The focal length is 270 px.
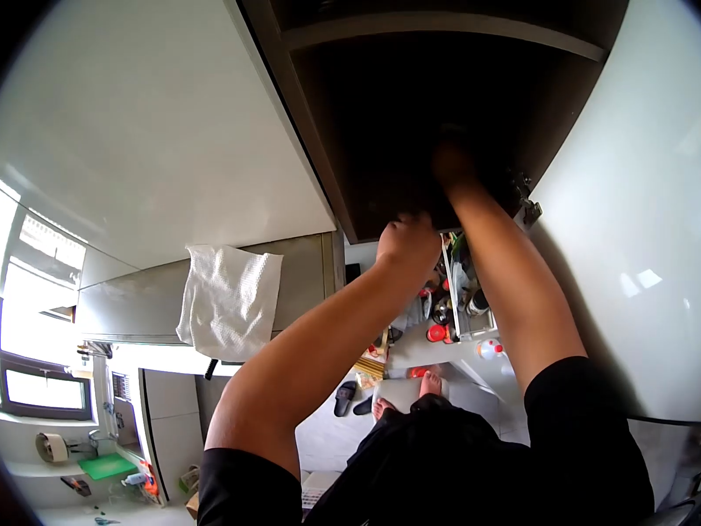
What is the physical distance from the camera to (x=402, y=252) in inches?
13.48

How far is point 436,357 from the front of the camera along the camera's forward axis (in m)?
1.098

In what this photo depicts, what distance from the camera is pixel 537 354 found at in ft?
0.717

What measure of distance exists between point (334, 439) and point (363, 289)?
5.536 feet

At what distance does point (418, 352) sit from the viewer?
3.462 feet

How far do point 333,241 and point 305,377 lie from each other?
21.7 centimetres

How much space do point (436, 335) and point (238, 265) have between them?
78.5cm

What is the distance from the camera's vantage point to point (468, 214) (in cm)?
35.8

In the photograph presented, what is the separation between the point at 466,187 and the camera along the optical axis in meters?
0.395

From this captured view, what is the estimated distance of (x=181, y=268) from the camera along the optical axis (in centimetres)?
44.9

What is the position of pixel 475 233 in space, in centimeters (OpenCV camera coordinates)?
(17.2, -4.3, 34.2)

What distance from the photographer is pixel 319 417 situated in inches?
61.51

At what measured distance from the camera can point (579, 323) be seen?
244 millimetres

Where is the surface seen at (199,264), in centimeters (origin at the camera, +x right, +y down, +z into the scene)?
(-25.9, 0.2, 40.8)

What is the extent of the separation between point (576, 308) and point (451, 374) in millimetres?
1444

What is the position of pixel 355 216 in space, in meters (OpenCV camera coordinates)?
(0.008, -0.084, 0.487)
